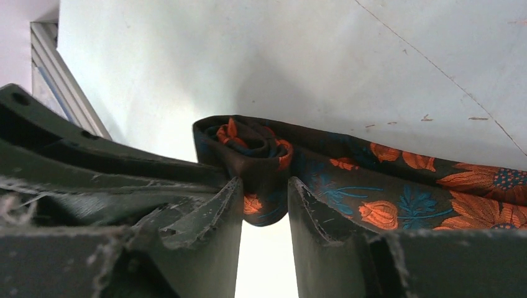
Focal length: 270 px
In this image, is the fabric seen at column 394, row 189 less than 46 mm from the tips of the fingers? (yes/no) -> no
